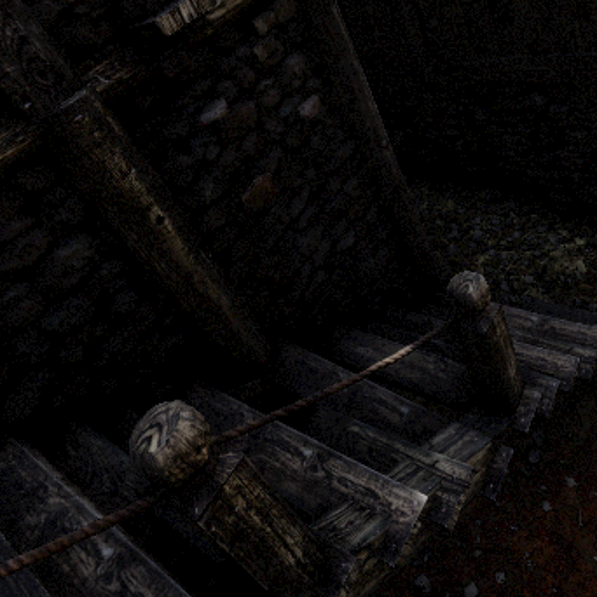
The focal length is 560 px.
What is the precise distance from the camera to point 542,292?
23.3 feet

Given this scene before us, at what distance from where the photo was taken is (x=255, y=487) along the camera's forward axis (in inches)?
96.6

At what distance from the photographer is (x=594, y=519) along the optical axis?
5.40m

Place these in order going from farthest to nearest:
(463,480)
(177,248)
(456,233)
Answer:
(456,233) > (177,248) > (463,480)

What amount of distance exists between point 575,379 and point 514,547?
179 cm

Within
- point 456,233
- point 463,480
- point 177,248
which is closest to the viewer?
point 463,480

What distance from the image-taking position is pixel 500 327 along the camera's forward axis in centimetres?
382

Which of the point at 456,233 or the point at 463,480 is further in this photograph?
the point at 456,233

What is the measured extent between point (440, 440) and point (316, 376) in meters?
1.38

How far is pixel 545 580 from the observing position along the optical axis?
525cm

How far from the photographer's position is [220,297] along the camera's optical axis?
4.64 m

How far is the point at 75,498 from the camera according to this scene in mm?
3275

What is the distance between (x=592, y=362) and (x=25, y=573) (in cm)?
479

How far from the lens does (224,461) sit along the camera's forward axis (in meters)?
2.37

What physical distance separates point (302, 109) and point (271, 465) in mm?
2954

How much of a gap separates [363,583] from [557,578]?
10.3 ft

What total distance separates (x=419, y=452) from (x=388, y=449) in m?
0.24

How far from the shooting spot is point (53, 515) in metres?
3.27

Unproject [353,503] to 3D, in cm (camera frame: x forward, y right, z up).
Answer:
(337, 34, -114)

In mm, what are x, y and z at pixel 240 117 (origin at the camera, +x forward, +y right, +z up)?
(4549, -462, 1501)

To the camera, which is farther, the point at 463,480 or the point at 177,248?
the point at 177,248

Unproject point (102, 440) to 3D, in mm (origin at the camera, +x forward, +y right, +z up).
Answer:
(3982, -1214, -871)

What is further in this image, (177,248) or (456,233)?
(456,233)
